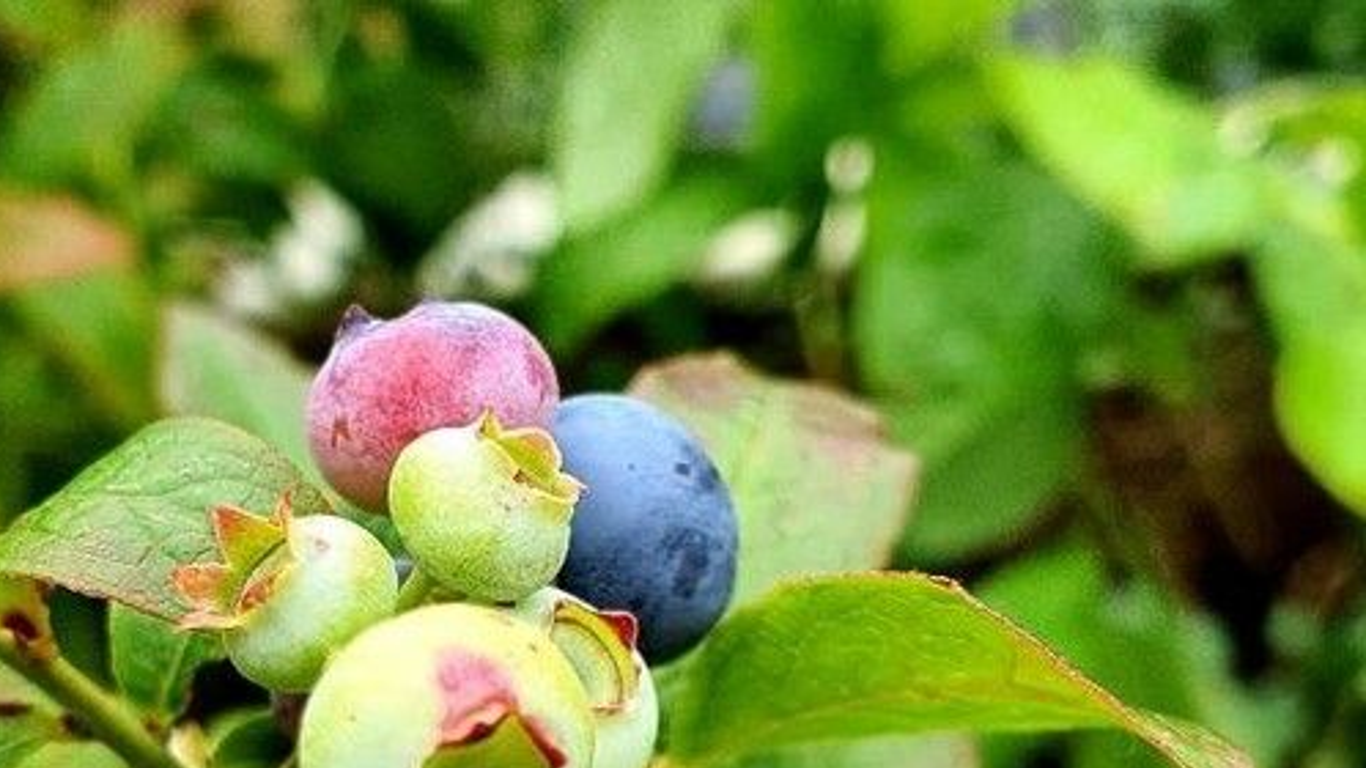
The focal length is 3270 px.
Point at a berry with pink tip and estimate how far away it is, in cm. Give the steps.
Pixel: (421, 388)
Endpoints: (308, 429), (536, 341)
Span in pixels = sqrt((536 - 308)**2 + (429 - 341)**2) = 244 px
Real span ~ 1.3 cm
Distance = focal length * real span / span in pixels = 3270 * 1.3 / 244 = 17.4 cm
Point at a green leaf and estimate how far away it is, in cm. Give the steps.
Pixel: (906, 687)
Endpoints: (687, 659), (1246, 758)
Span in pixels = sqrt((1246 - 687)**2 + (758 - 659)**2) = 568 px
Real span ~ 3.3 cm
Distance = focal length * real span / span in pixels = 3270 * 3.3 / 568 = 19.0 cm
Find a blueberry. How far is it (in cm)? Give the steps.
Pixel: (645, 522)
Endpoints: (604, 396), (689, 645)
Span in pixels = sqrt((689 - 604)**2 + (645 - 396)**2) = 263 px
Real span ~ 1.5 cm
Distance = focal length * real span / span in pixels = 3270 * 1.5 / 263 = 18.7 cm
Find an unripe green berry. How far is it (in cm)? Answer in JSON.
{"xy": [445, 750], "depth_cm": 15.8}
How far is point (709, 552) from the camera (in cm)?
19.4
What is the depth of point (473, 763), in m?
0.162
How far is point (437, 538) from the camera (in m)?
0.167
